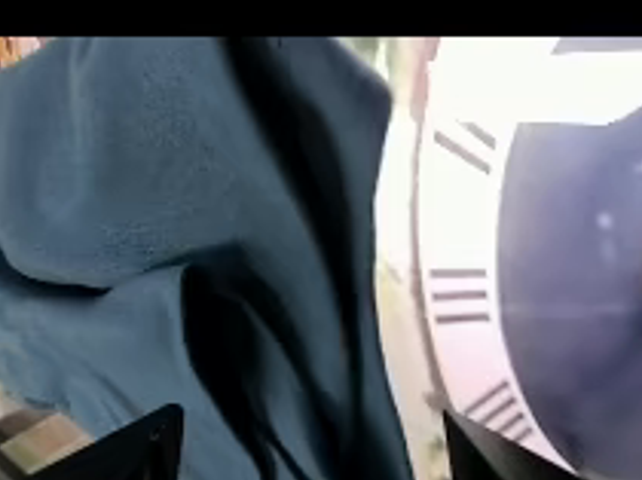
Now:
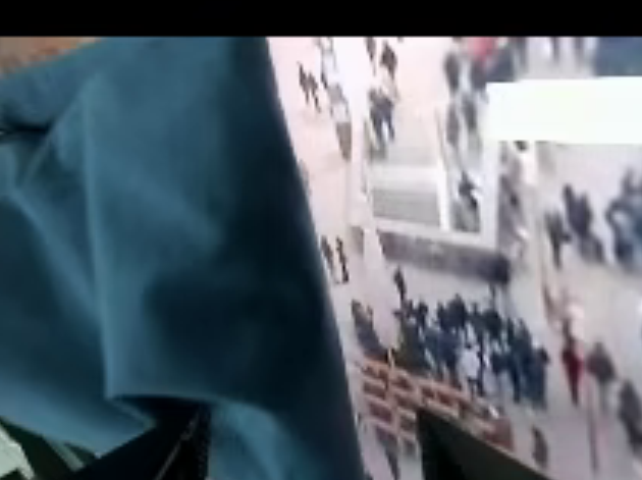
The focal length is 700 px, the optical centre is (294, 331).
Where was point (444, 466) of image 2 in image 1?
on the gripper
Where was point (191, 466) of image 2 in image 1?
on the gripper
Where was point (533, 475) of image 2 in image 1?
on the gripper
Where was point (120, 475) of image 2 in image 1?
on the gripper
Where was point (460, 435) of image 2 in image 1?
on the gripper
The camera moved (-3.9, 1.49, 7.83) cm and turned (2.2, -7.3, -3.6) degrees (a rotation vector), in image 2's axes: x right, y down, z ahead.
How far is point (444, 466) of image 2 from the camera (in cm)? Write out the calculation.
In image 1: it moves with the camera, so can't triangulate
Estimated depth: about 16.9 cm
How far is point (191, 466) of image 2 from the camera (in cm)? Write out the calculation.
In image 1: it moves with the camera, so can't triangulate
Estimated depth: about 18.0 cm
